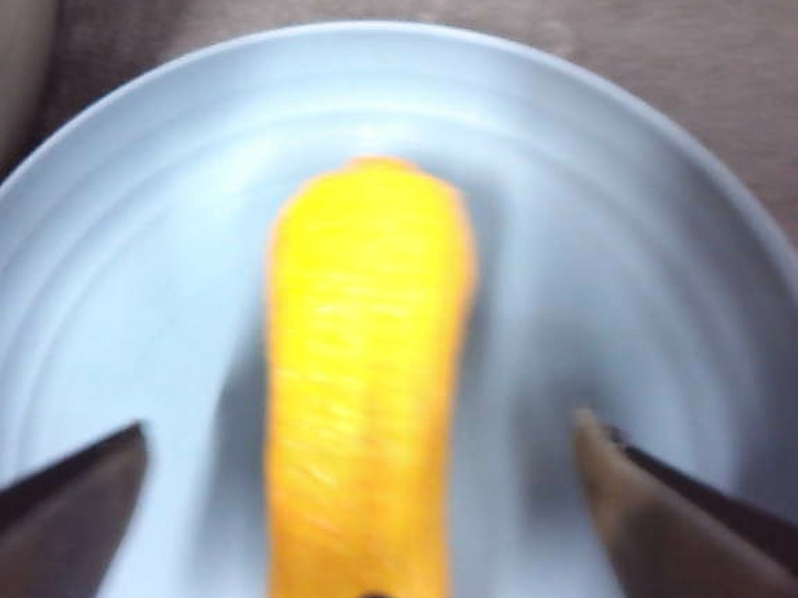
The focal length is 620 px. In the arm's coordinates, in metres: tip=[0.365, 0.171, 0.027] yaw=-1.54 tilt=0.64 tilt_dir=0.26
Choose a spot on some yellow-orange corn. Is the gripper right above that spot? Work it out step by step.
Yellow-orange corn: pixel (371, 266)
Spot straight below the gripper: (365, 436)
Gap right in the image ~ 0.005 m
Gap up in the image ~ 0.029 m
Image right, in the arm's axes = (cos(yaw), sin(yaw)) = (cos(-1.54), sin(-1.54)) = (0.031, -1.000)
Image up, in the arm's axes = (-sin(yaw), cos(yaw)) = (1.000, 0.031)
Move = gap right * image right + gap up * image up = 0.005 * (0.031, -1.000) + 0.029 * (1.000, 0.031) = (0.029, -0.004) m
Target = tip + move = (0.365, 0.171) + (0.029, -0.004) = (0.394, 0.167) m
Length of the move = sqrt(0.029**2 + (-0.004)**2) = 0.029 m
Lined up (within 0.02 m)? 0.029 >= 0.02, so no
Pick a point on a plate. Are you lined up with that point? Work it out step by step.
Plate: pixel (94, 305)
Spot straight below the gripper: (365, 436)
Gap right in the image ~ -0.071 m
Gap up in the image ~ 0.033 m
Image right, in the arm's axes = (cos(yaw), sin(yaw)) = (cos(-1.54), sin(-1.54)) = (0.031, -1.000)
Image up, in the arm's axes = (-sin(yaw), cos(yaw)) = (1.000, 0.031)
Move = gap right * image right + gap up * image up = -0.071 * (0.031, -1.000) + 0.033 * (1.000, 0.031) = (0.031, 0.072) m
Target = tip + move = (0.365, 0.171) + (0.031, 0.072) = (0.396, 0.243) m
Length of the move = sqrt(0.031**2 + 0.072**2) = 0.078 m
Lined up (within 0.02 m)? 0.078 >= 0.02, so no
